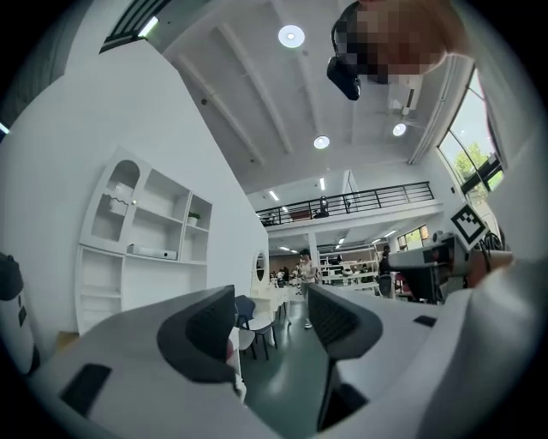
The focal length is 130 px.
How far is the point at x=337, y=265 located from the point at x=347, y=124, in cm? Format: JSON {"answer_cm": 550}
Please tell me the depth of the point at x=215, y=227 as seen from the camera. Give it in cm. Format: JSON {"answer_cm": 163}
how far away is the point at x=374, y=121 from the camera in this shot
Give it in cm. Format: JSON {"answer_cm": 357}
Is the gap between the camera and the point at x=347, y=124 smaller than 200 centimetres? Format: JSON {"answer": false}
Depth estimate for the point at x=287, y=267, please. Give it in cm. Format: JSON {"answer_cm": 770}
Need the farther of the point at x=202, y=284 and the point at x=254, y=158 from the camera. Format: JSON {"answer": "point at x=254, y=158"}
Tell me how far into the scene the point at x=337, y=265 sits, measured from the camera. Give it in cm. Format: JSON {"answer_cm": 399}
